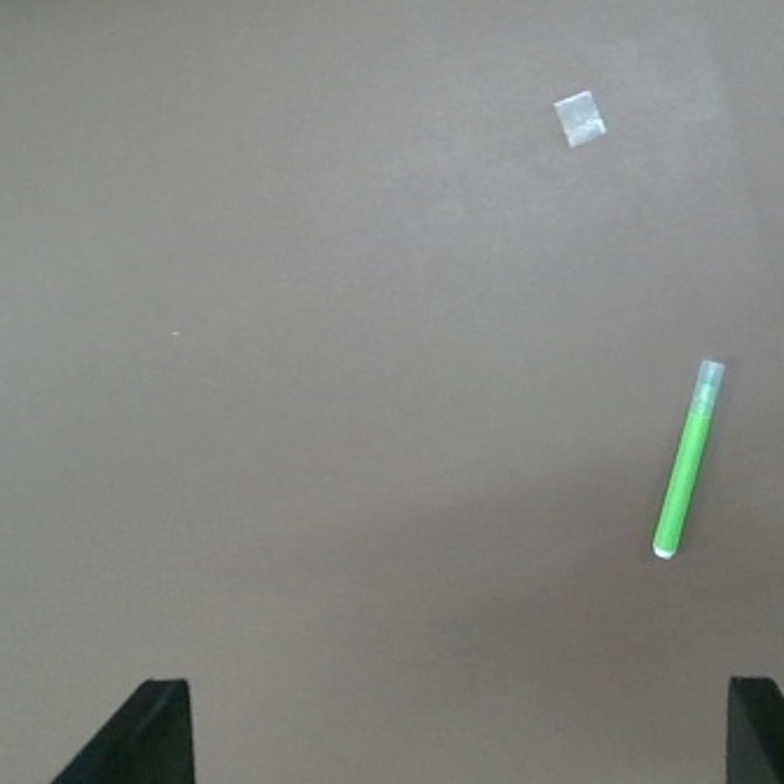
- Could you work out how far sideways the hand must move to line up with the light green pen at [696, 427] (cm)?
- right: 12.3 cm
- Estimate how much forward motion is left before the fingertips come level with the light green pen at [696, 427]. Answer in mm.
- 417 mm
